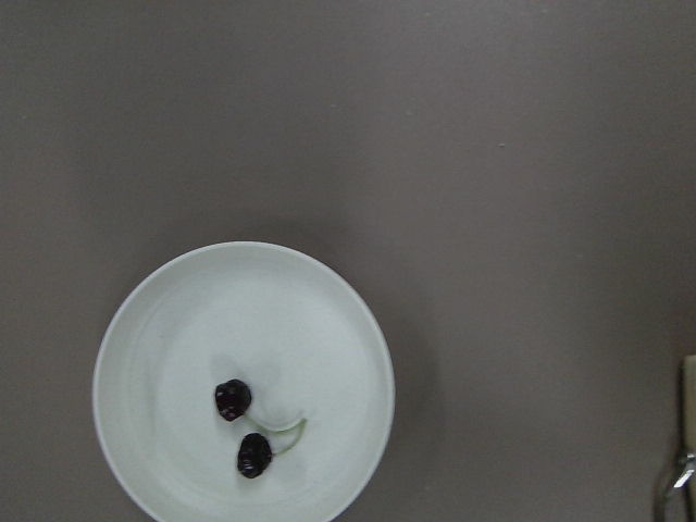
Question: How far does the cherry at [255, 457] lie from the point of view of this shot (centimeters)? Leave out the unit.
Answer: 33.3

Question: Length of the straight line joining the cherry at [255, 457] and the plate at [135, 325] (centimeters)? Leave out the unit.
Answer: 11.9

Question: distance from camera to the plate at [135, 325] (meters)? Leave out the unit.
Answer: 0.338

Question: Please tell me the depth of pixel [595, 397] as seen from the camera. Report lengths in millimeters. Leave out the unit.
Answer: 337

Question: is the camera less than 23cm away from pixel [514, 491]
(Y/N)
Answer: N

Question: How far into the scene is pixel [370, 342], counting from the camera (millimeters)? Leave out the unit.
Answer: 328

